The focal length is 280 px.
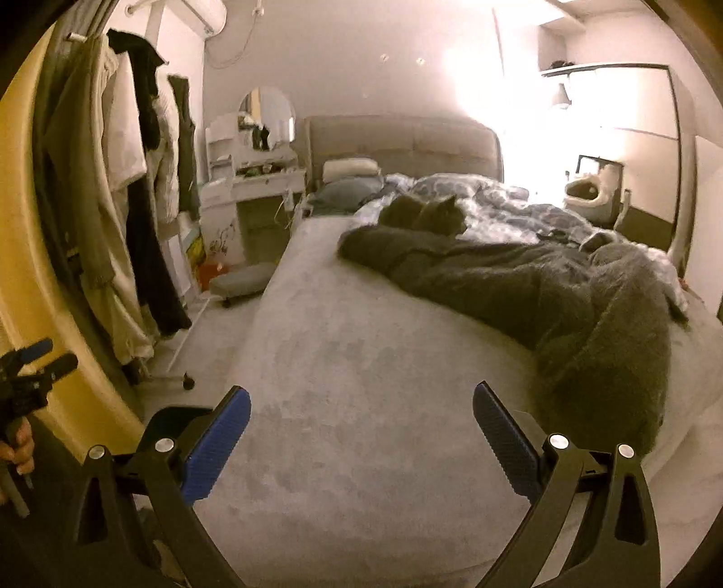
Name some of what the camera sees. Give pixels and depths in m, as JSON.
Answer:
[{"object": "dark grey fluffy blanket", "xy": [565, 294], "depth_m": 0.256}, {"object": "grey cat", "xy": [423, 215], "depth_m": 0.645}]

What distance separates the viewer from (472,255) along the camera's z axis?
0.541m

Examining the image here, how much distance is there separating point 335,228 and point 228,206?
1.020 m

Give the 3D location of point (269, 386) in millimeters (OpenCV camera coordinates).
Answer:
(-115, 103, 327)

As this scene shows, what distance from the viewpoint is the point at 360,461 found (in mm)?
229

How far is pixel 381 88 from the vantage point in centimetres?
162.0

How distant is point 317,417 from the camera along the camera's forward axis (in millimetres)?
280

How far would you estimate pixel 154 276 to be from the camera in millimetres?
637

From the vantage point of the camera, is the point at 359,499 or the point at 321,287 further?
the point at 321,287

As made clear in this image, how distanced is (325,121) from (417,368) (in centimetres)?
188.9

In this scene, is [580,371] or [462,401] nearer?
[580,371]

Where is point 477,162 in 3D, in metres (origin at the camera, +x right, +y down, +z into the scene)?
(0.895, -1.091, 1.795)

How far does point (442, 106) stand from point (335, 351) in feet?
7.265

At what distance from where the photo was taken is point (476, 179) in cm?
154.5

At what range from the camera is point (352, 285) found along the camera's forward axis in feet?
1.907

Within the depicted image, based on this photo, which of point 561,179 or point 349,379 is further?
point 561,179

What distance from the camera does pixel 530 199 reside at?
5.015 ft

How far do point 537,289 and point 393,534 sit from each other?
1.160ft
